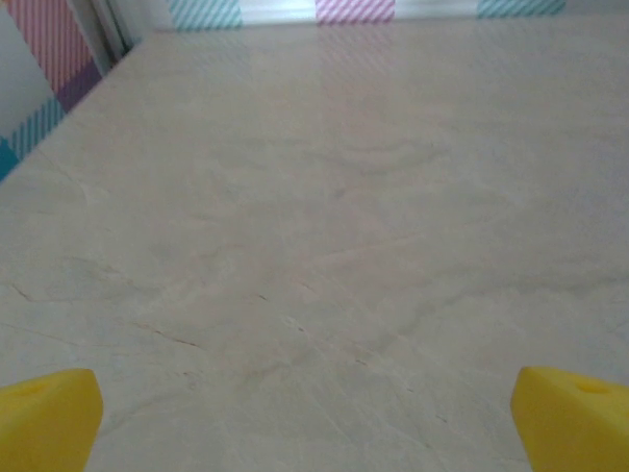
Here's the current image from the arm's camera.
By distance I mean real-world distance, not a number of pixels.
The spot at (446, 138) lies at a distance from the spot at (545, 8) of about 26.7cm.
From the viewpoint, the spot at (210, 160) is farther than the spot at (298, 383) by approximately 11.9cm.
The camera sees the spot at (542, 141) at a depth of 28.2cm.
